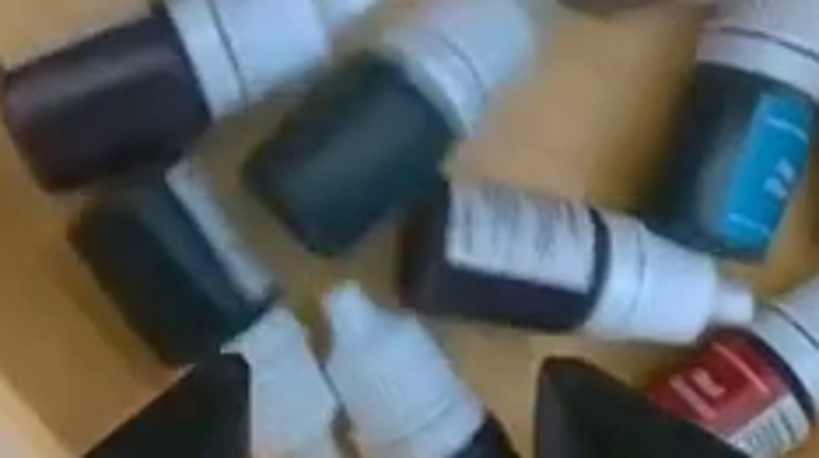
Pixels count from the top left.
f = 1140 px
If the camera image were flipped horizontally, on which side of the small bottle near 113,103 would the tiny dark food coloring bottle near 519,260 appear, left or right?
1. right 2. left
2.

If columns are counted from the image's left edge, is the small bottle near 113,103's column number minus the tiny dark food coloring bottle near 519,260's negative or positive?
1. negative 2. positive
1.

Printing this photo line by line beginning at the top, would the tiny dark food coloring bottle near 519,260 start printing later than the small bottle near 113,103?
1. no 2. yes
2.

